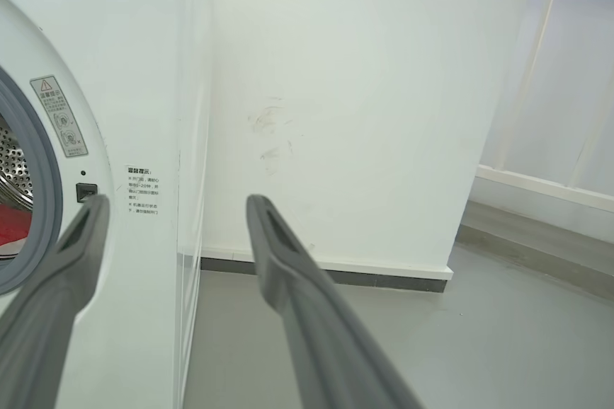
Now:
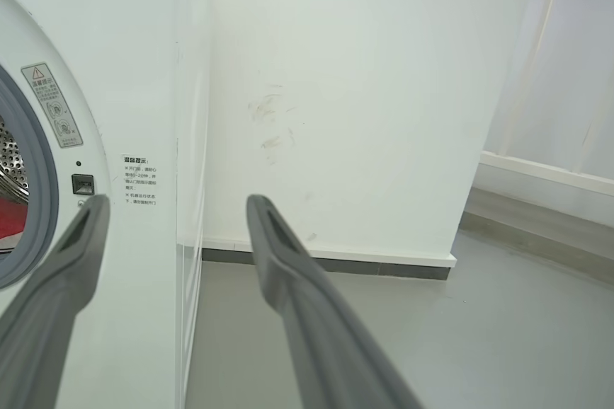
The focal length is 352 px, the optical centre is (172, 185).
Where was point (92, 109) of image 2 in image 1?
[97, 121]
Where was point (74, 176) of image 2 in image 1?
[78, 185]
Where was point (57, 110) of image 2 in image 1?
[63, 121]
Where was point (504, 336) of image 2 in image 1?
[500, 349]
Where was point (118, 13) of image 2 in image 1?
[125, 30]
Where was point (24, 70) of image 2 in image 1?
[33, 82]
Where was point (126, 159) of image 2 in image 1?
[130, 170]
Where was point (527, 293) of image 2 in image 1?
[523, 306]
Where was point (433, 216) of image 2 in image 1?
[429, 229]
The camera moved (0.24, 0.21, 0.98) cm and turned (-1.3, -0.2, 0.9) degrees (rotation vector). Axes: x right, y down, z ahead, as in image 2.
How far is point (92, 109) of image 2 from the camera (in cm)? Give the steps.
In image 1: (97, 121)
Lens distortion: small
Without the rotation = (97, 121) rotated by (1.3, 0.2, -0.9) degrees = (97, 114)
Parallax in x = 97 − 92 = 5 px, too small to triangulate
Estimated depth ≈ 31.0 cm
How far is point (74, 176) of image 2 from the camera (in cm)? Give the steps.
In image 1: (78, 185)
Lens distortion: small
Without the rotation = (78, 185) rotated by (1.3, 0.2, -0.9) degrees = (79, 178)
Parallax in x = 79 − 74 = 5 px, too small to triangulate
Estimated depth ≈ 36.0 cm
